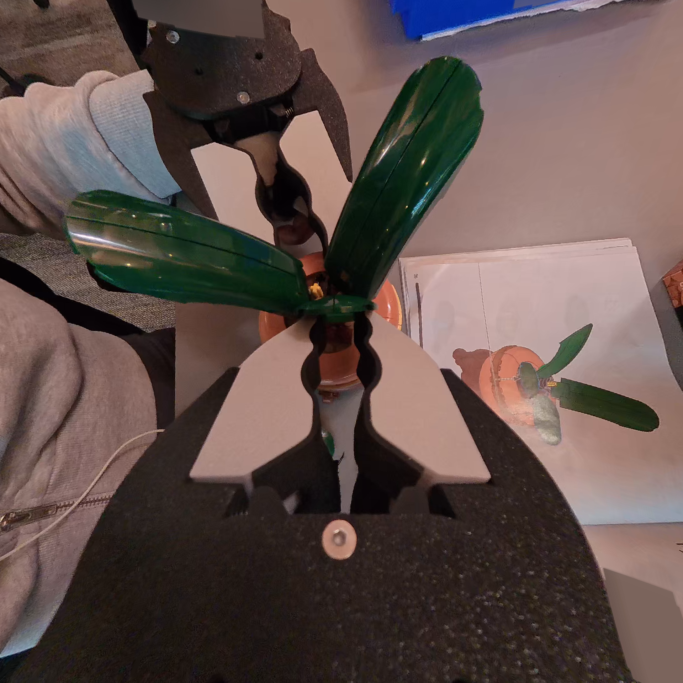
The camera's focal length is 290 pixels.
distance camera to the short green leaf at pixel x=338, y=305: 4.1 inches.
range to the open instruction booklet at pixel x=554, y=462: 7.3 inches.
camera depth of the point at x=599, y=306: 8.4 inches.
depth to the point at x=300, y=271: 5.1 inches.
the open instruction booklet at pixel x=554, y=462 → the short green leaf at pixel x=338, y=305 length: 7.3 inches.
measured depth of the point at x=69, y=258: 44.4 inches.
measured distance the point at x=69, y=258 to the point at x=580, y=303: 62.0 inches.
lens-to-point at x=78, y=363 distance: 9.4 inches.
